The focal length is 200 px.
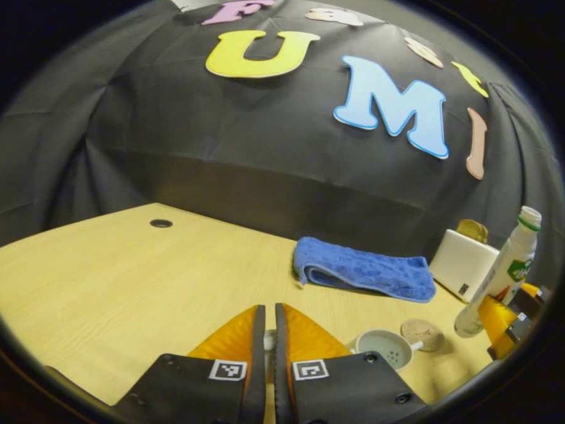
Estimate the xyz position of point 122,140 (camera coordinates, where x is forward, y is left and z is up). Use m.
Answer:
(0.590, 0.658, 0.352)

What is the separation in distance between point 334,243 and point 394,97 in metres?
0.652

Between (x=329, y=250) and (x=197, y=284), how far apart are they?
361mm

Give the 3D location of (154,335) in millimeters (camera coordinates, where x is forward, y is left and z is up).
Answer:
(149, 140, -153)

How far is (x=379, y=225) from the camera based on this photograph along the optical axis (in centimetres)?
63.0

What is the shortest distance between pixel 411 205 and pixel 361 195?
0.660 feet

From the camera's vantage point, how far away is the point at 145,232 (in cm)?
43.9

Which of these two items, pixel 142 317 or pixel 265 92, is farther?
pixel 265 92

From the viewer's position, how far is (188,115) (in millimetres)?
594

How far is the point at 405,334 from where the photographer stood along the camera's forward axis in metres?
0.222

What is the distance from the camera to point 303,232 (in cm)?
66.7

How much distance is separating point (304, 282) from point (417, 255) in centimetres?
55.6

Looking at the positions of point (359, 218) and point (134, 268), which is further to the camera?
point (359, 218)

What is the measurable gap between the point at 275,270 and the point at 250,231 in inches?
11.26

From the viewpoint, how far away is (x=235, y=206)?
2.203 ft

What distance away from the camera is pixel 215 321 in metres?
0.212

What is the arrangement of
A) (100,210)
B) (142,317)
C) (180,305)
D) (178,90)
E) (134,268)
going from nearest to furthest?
(142,317) → (180,305) → (134,268) → (178,90) → (100,210)

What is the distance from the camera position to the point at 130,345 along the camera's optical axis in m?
0.115

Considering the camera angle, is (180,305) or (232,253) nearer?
(180,305)

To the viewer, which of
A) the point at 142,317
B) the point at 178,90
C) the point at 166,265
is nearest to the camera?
the point at 142,317

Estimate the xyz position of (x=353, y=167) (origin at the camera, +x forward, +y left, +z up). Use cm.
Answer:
(60.1, -22.6, 16.1)

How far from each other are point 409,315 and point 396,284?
0.341 feet

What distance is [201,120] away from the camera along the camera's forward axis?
0.601 metres
